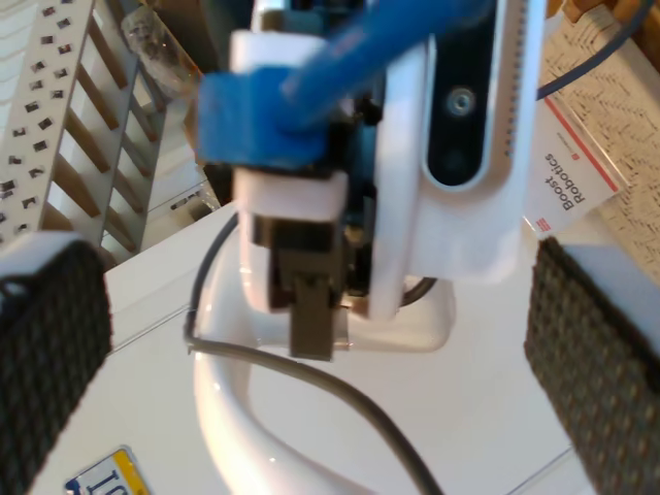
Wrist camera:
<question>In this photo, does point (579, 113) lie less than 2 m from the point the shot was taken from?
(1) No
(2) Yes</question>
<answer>2</answer>
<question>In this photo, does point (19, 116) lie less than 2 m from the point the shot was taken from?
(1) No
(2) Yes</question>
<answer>1</answer>
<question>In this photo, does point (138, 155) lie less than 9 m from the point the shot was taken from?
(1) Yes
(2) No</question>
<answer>1</answer>
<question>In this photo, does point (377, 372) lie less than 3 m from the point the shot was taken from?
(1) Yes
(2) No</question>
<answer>1</answer>
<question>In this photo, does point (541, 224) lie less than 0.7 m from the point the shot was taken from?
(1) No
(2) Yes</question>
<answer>1</answer>
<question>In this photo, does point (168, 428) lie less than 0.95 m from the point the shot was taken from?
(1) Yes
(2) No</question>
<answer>2</answer>
